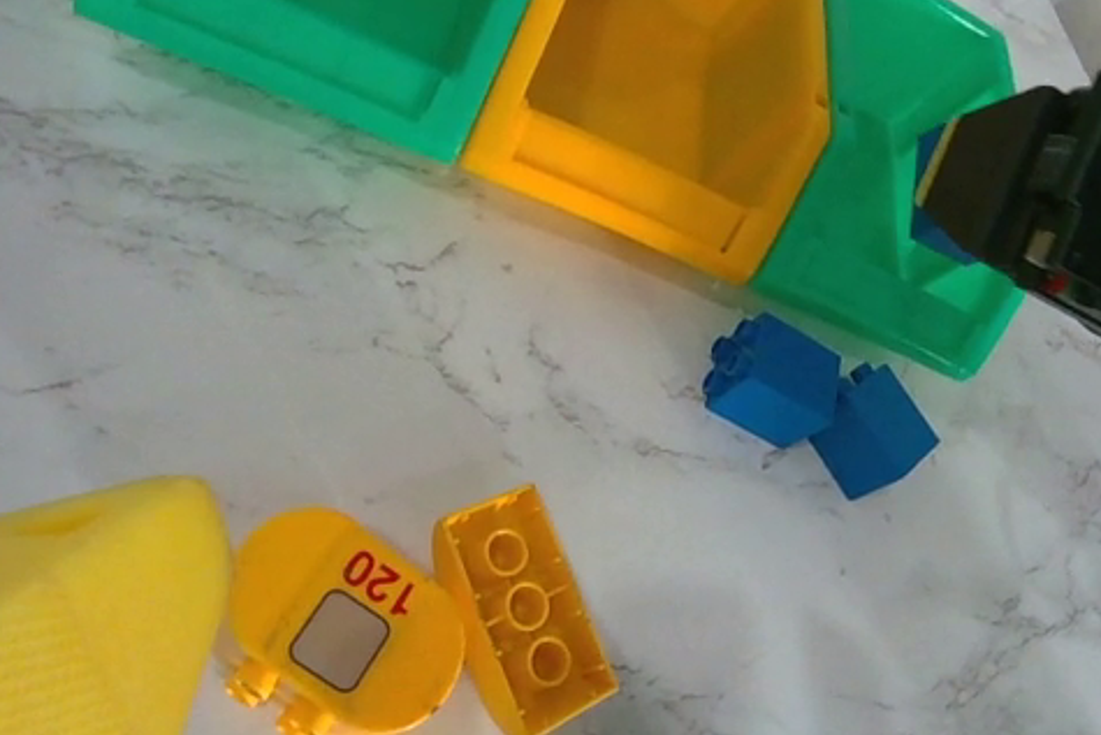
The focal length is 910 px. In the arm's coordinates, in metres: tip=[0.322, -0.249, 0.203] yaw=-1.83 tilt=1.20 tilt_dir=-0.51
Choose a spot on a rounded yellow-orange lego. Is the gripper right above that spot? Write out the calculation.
Rounded yellow-orange lego: pixel (351, 624)
Going straight down, the gripper lands at: (300, 719)
Error right in the image ≈ 0.006 m
Error up in the image ≈ 0.021 m
Image right, in the arm's axes = (cos(yaw), sin(yaw)) = (cos(-1.83), sin(-1.83)) = (-0.256, -0.967)
Image up, in the arm's axes = (-sin(yaw), cos(yaw)) = (0.967, -0.256)
Move = error right × image right + error up × image up = 0.006 × (-0.256, -0.967) + 0.021 × (0.967, -0.256) = (0.019, -0.011) m
Target = tip + move = (0.322, -0.249) + (0.019, -0.011) = (0.341, -0.260) m
Distance to move = √(0.019² + (-0.011)²) = 0.022 m
Lined up (within 0.02 m)? 0.022 ≥ 0.02, so no
